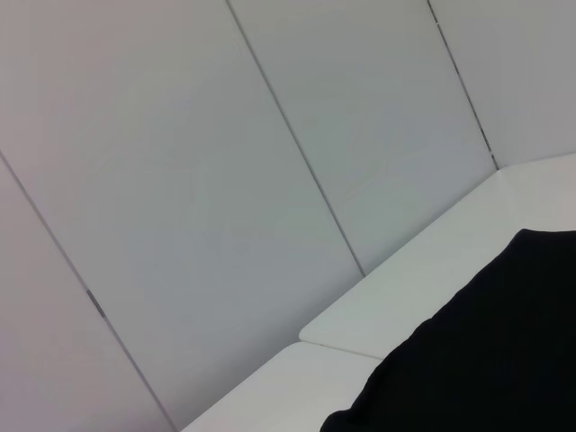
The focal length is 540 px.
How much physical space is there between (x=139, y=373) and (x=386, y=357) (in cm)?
37.1

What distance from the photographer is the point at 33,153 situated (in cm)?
72.8

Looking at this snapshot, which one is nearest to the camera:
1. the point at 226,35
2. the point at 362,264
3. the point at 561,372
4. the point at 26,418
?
the point at 561,372

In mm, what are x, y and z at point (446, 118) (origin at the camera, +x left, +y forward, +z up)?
(-294, 1049, 191)

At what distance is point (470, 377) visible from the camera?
1.790ft

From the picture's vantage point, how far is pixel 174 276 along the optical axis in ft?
2.68

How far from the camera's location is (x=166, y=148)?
80.6cm

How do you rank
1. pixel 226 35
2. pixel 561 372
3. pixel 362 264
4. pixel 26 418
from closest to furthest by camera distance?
pixel 561 372 → pixel 26 418 → pixel 226 35 → pixel 362 264

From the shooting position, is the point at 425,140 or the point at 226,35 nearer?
the point at 226,35

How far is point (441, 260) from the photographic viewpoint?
843mm

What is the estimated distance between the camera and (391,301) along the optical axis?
31.33 inches

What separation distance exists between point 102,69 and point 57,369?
0.42 m

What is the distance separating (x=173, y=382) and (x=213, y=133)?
14.99 inches

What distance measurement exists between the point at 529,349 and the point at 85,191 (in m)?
0.59

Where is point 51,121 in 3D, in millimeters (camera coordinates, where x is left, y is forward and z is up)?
(323, 737, 129)

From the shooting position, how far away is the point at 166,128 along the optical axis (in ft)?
2.64

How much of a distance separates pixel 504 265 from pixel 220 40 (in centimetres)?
52.5

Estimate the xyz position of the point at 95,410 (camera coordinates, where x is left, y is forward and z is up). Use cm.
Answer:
(27.6, 76.9, -27.0)

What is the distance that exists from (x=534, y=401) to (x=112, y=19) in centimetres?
69.9

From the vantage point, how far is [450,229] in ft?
3.10

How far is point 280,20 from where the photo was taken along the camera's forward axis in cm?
88.4

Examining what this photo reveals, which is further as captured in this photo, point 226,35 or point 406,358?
point 226,35

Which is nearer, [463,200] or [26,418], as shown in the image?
[26,418]
